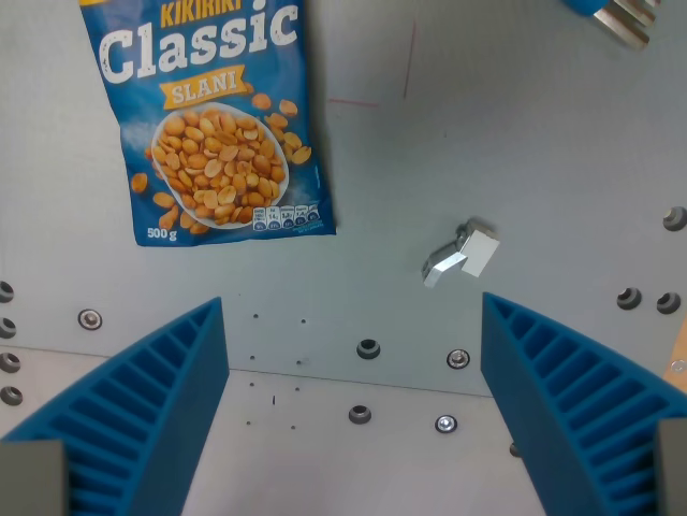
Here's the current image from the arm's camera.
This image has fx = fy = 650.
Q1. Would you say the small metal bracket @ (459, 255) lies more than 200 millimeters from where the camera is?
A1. Yes.

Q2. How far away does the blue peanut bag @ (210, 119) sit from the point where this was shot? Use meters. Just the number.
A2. 0.346

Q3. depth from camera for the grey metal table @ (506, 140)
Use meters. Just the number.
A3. 0.367

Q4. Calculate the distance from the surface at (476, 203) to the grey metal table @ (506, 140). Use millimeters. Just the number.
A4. 40

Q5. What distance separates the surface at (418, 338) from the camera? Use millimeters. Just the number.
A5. 422

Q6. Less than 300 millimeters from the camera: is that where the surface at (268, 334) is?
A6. No.

